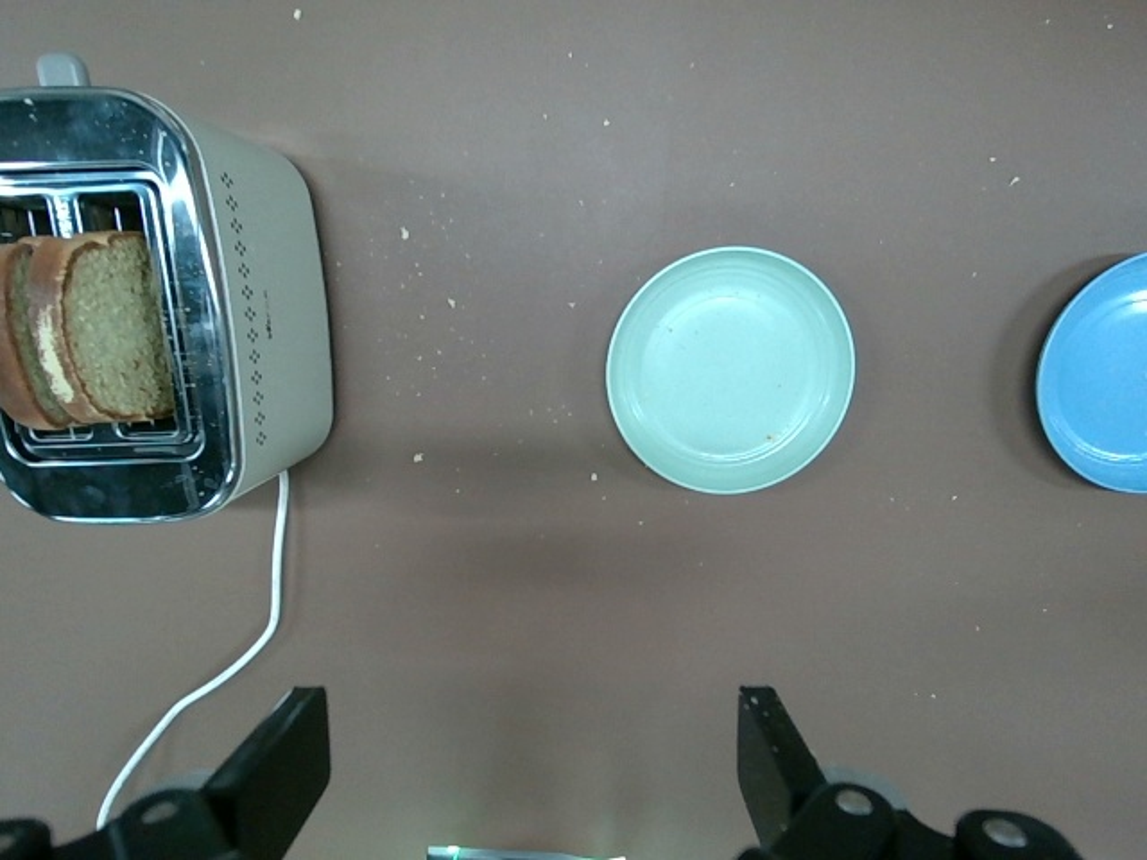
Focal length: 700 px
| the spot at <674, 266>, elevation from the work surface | 2.3 cm. |
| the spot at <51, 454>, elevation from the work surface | 18.1 cm. |
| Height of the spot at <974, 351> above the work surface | 0.0 cm. |
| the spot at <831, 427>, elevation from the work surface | 1.8 cm. |
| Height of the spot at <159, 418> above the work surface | 17.7 cm. |
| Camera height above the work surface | 57.6 cm. |
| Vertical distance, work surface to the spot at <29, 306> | 22.5 cm. |
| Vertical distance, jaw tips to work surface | 42.9 cm. |
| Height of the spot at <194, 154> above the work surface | 17.1 cm. |
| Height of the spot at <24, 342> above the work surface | 22.2 cm. |
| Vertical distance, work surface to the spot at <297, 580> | 0.0 cm. |
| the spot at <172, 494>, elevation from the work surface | 17.9 cm. |
